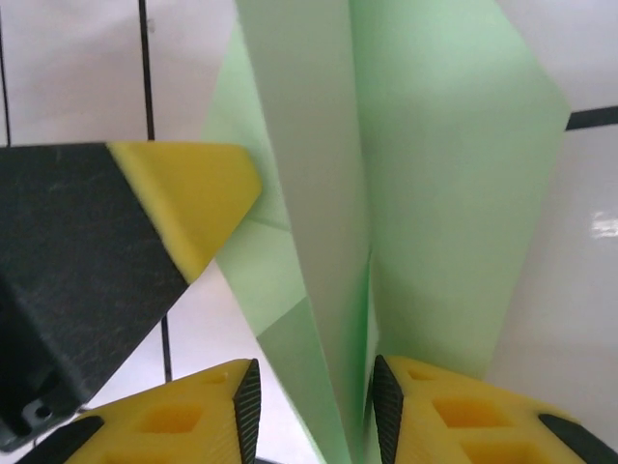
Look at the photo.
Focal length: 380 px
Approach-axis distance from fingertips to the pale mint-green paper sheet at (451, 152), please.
Around 2.3 cm

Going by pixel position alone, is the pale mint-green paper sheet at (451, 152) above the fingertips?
Yes

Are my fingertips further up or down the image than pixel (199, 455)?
Up

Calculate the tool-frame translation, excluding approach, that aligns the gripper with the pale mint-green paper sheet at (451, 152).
Right: 3.2 cm; up: 5.0 cm

